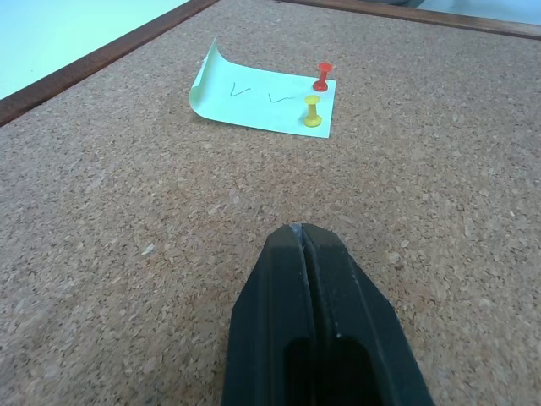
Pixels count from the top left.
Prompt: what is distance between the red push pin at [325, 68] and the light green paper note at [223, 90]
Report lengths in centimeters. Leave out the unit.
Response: 5.2

